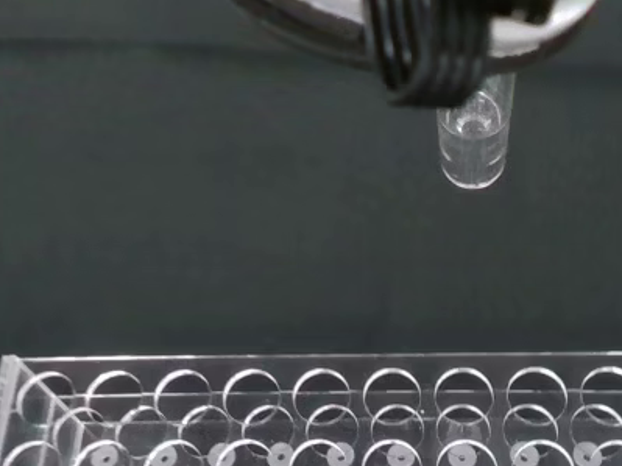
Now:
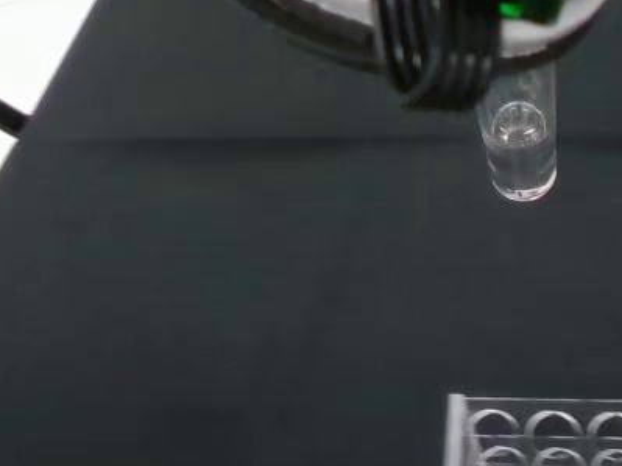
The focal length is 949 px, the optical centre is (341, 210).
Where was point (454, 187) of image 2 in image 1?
[91, 106]
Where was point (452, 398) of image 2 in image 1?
[5, 360]
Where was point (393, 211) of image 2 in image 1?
[19, 132]
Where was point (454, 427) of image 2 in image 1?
[1, 392]
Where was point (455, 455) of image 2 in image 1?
out of view
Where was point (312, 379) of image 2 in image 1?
out of view
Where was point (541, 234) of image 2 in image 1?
[179, 161]
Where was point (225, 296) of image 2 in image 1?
out of view
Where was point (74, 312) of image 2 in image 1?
out of view
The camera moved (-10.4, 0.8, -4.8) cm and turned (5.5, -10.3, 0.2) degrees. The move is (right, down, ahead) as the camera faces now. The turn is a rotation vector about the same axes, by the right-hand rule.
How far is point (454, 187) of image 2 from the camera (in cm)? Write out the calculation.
Match in image 1: (91, 106)
Lens distortion: small
Without the rotation = (91, 106) rotated by (-5.5, 10.3, -0.2) degrees = (268, 200)
Shift in x = 268 - 454 = -186 px
Pixels from centre = 268 - 341 = -73 px
Depth = (focal length * move right - pixels from centre * move ahead) / shift = (949 * (-10.4) - (-73) * (-4.8)) / (-186) = (-9869.6 - 350.4) / (-186) = -10220 / (-186) = 54.9 cm
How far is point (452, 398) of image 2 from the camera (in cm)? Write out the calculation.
Match in image 1: (5, 360)
Lens distortion: small
Without the rotation = (5, 360) rotated by (-5.5, 10.3, -0.2) degrees = (184, 447)
Shift in x = 184 - 452 = -268 px
Pixels from centre = 184 - 341 = -157 px
Depth = (focal length * move right - pixels from centre * move ahead) / shift = (949 * (-10.4) - (-157) * (-4.8)) / (-268) = (-9869.6 - 753.6) / (-268) = -10623.2 / (-268) = 39.6 cm
